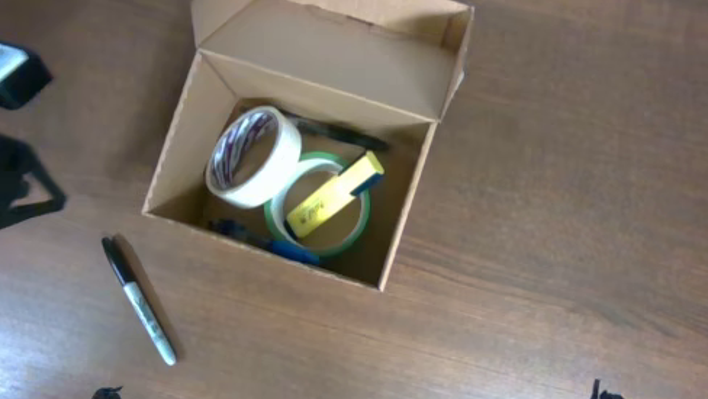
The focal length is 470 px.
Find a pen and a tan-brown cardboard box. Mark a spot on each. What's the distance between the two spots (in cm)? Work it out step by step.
Pen: at (115, 256), depth ≈ 44.8 cm
Tan-brown cardboard box: at (344, 52), depth ≈ 39.7 cm
Difference in the image plane ≈ 28.0 cm
Depth difference = 44.8 - 39.7 = 5.1 cm
Distance = sqrt(difference in the image plane^2 + depth difference^2) = sqrt(28.0^2 + 5.1^2) = 28.5 cm
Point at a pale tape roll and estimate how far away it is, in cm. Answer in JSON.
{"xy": [264, 121], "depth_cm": 43.2}
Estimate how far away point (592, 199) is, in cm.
44.5
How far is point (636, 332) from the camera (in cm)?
44.0
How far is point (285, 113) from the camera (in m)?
0.45
